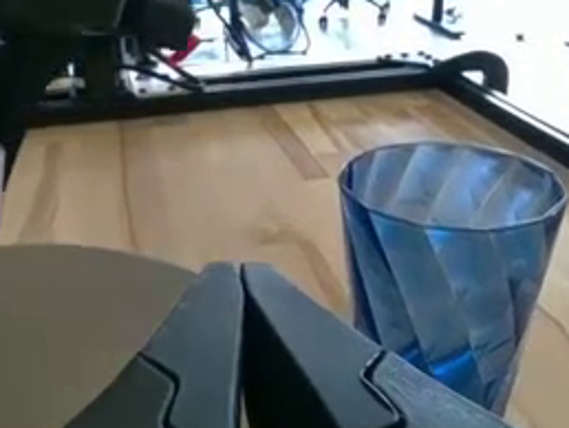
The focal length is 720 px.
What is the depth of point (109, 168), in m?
0.624
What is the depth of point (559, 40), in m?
3.913
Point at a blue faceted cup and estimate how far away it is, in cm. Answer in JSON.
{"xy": [455, 206], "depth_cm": 31.5}
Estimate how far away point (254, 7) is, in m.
3.841
